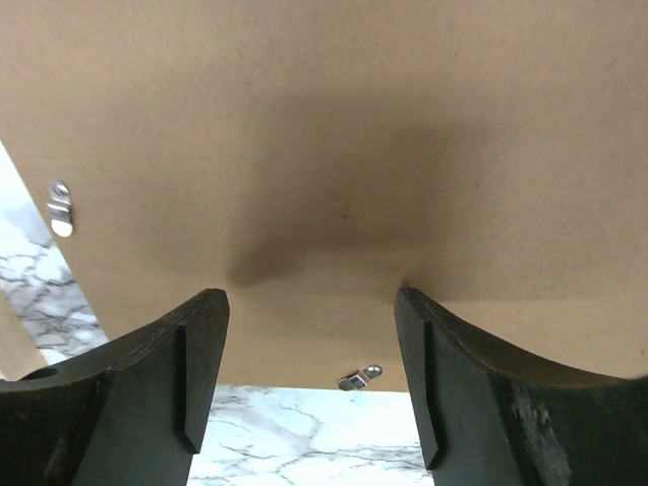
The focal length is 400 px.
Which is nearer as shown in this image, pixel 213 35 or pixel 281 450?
pixel 213 35

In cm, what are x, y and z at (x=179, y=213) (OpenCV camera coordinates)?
(-5.4, -1.1, 14.8)

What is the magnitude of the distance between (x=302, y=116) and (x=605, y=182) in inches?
3.76

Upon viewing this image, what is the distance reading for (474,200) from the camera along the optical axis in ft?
0.427

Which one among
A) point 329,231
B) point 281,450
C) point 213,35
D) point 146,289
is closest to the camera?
point 213,35

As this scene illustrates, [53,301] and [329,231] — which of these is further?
[53,301]

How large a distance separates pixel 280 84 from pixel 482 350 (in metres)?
0.091

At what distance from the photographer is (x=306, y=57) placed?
114mm

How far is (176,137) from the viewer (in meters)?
0.133

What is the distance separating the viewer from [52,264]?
174 mm

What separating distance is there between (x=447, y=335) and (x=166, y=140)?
0.107 m

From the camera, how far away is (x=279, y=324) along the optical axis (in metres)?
0.171

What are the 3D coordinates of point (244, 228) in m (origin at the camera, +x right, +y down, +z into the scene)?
(-0.029, -0.005, 0.148)

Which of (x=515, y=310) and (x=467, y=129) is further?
(x=515, y=310)

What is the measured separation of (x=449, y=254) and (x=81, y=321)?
173mm

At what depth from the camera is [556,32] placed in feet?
0.334

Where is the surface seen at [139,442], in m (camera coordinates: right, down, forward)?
(-0.038, 0.041, 0.081)

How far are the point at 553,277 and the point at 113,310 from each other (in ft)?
0.603

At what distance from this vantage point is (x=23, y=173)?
0.492 feet

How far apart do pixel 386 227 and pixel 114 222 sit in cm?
10.4

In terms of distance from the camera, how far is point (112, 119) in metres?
0.133

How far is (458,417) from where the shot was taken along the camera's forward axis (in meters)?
0.083

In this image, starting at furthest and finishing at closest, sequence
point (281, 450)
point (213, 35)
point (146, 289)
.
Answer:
1. point (281, 450)
2. point (146, 289)
3. point (213, 35)
